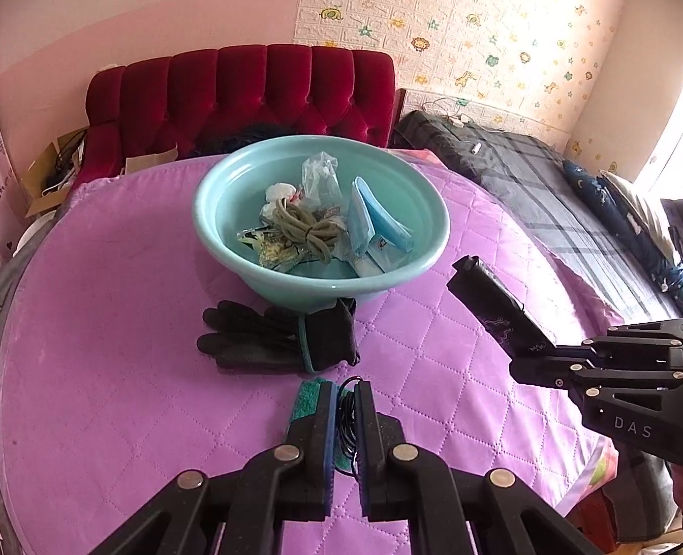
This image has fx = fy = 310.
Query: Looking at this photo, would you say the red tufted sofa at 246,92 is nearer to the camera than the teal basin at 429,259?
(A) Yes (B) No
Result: B
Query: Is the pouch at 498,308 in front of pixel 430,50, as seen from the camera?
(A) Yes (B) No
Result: A
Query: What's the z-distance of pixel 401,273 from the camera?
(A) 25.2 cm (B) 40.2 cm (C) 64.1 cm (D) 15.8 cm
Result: A
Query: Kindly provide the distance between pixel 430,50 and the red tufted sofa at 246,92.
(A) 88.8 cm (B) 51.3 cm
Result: A
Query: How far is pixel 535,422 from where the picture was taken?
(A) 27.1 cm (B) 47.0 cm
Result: A
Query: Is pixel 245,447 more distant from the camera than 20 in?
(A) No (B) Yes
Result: A
